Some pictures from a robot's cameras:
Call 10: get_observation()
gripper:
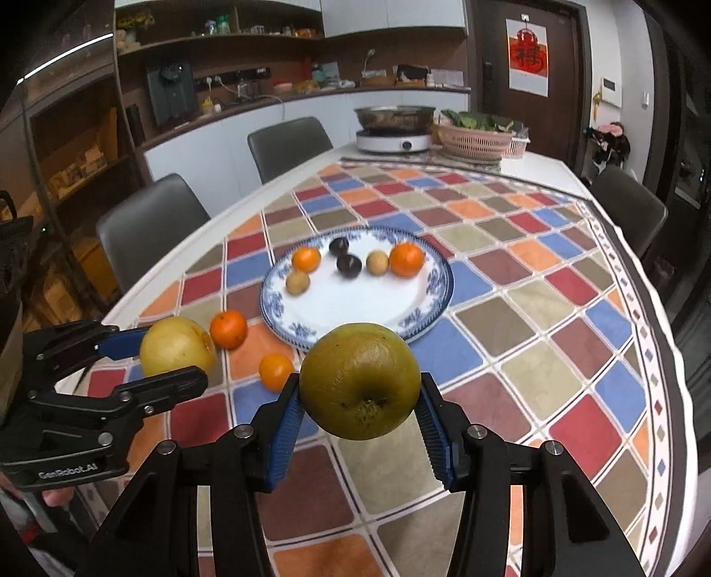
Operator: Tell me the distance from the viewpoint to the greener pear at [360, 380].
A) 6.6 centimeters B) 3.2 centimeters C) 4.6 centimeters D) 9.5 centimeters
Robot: D
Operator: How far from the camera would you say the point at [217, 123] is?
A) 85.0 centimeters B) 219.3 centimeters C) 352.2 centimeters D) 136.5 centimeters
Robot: A
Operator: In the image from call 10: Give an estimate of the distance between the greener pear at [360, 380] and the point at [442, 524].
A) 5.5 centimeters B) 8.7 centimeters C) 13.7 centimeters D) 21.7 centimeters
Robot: C
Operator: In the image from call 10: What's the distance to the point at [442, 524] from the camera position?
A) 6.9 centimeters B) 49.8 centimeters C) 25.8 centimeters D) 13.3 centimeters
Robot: D
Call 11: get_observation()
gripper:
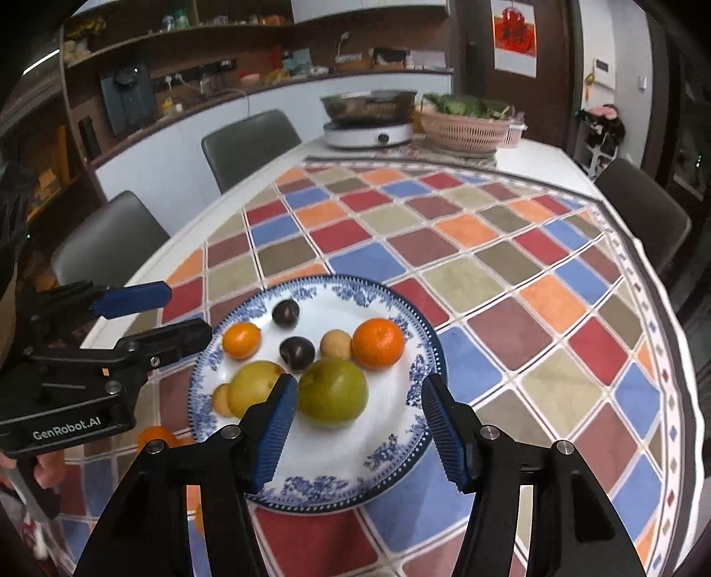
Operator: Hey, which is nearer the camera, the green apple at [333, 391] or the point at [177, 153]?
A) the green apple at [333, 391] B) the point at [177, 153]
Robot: A
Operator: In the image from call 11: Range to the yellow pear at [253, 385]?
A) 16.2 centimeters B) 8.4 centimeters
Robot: A
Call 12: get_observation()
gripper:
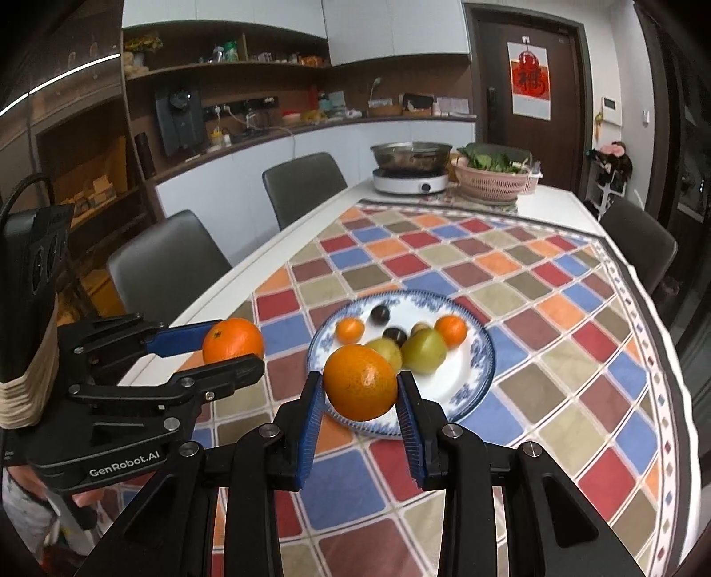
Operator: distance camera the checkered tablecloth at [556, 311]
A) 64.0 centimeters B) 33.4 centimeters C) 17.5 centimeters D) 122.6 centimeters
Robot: B
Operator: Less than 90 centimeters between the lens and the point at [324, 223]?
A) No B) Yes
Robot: B
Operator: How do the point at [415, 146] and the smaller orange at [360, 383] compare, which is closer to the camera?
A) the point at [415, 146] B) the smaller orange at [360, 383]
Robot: B
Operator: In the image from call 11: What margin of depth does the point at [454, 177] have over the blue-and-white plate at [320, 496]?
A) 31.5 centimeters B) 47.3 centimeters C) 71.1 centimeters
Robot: A
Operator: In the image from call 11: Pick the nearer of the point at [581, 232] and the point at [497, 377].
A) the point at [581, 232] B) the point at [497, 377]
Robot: B
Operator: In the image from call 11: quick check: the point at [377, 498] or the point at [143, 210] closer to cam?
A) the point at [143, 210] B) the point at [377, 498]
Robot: B
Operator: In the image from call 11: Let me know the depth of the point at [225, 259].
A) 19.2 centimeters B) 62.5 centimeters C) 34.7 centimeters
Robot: C
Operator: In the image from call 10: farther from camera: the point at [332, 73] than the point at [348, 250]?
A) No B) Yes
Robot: B
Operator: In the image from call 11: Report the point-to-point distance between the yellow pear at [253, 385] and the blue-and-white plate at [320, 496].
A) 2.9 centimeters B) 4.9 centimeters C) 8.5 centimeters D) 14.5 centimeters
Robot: C
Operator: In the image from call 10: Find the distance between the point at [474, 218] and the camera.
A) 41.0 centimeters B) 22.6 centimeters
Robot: A
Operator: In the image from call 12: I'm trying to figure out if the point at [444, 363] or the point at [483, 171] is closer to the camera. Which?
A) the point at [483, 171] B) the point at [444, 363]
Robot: B
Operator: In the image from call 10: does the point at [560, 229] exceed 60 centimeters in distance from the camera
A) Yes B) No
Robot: B
